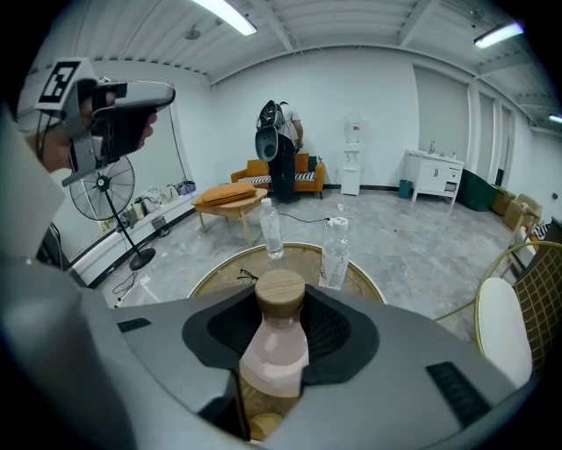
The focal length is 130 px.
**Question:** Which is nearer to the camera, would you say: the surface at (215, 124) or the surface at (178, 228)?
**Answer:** Of the surface at (215, 124) and the surface at (178, 228), the one in front from the camera's view is the surface at (178, 228).

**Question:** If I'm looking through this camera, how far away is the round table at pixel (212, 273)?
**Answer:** The distance from the camera to the round table at pixel (212, 273) comes out to 1.5 feet.

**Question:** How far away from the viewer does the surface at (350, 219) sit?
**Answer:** The surface at (350, 219) lies at roughly 4.8 feet from the camera.

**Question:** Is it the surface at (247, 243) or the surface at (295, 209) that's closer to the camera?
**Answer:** From the camera's viewpoint, the closer of the surface at (247, 243) and the surface at (295, 209) is the surface at (247, 243).

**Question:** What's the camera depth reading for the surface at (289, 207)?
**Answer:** The surface at (289, 207) sits 6.4 feet from the camera.

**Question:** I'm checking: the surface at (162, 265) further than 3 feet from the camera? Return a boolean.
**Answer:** True

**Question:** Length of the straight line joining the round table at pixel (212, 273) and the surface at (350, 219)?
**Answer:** Going straight from the round table at pixel (212, 273) to the surface at (350, 219) covers 4.9 feet.

